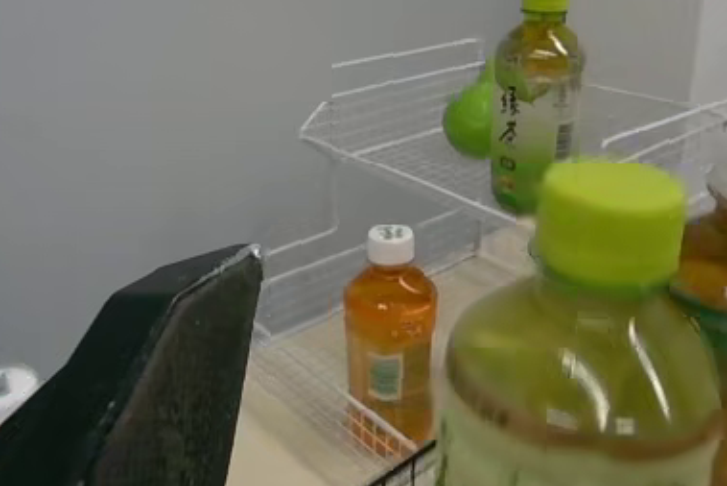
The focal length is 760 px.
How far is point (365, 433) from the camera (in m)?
0.523
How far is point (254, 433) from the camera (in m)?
0.539
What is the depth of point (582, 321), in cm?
15.3
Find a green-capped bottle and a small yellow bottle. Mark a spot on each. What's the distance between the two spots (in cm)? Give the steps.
Green-capped bottle: at (580, 387), depth ≈ 14.7 cm
Small yellow bottle: at (0, 390), depth ≈ 29.4 cm
Gap across the image ≈ 20.9 cm
Depth gap = 29.4 - 14.7 = 14.7 cm
Distance = √(gap across the image² + depth gap²) = √(20.9² + 14.7²) = 25.6 cm
